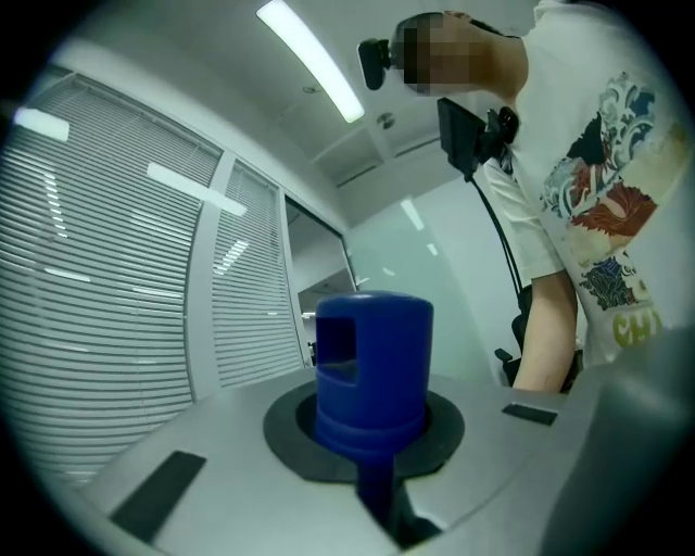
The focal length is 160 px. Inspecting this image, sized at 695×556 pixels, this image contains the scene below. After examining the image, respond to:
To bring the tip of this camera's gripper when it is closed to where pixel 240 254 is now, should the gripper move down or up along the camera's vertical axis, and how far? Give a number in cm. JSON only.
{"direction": "up", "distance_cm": 18.3}

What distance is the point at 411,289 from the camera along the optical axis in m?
1.678

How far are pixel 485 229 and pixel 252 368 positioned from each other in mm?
2303

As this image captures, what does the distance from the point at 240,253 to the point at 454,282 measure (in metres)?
1.812

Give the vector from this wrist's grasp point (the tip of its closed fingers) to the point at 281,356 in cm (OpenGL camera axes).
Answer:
(-33.4, -30.8, -59.5)

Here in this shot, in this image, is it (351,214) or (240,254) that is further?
(351,214)

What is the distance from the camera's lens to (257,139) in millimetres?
1141

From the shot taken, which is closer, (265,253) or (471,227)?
(265,253)

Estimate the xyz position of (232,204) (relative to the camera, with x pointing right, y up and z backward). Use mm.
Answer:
(-657, 426, -754)

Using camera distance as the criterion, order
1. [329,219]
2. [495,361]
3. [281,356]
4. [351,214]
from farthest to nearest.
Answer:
1. [351,214]
2. [329,219]
3. [495,361]
4. [281,356]

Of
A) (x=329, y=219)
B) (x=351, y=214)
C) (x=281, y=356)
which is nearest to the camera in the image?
(x=281, y=356)

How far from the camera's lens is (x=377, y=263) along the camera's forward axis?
1869 millimetres

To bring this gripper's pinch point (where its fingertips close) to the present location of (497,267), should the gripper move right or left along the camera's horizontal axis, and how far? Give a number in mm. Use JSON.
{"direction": "right", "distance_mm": 1535}

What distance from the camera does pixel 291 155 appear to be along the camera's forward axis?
5.489 feet

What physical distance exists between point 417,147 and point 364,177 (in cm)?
114.1

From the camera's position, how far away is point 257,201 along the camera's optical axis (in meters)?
0.946

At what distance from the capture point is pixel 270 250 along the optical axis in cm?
91.2

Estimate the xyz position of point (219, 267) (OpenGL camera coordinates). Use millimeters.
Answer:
(-561, 56, -596)

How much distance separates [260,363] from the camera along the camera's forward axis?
59.8 centimetres

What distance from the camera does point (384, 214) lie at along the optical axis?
6.372 ft

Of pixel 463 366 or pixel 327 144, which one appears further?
pixel 327 144

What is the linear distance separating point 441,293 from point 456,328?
0.385 metres

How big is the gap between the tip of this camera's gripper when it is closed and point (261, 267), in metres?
0.855

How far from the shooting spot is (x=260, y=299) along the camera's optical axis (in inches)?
28.75

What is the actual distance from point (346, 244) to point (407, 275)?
0.852m

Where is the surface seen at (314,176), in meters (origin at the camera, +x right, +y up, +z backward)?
(-0.519, 1.500, -2.094)

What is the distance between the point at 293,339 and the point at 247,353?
0.275 m
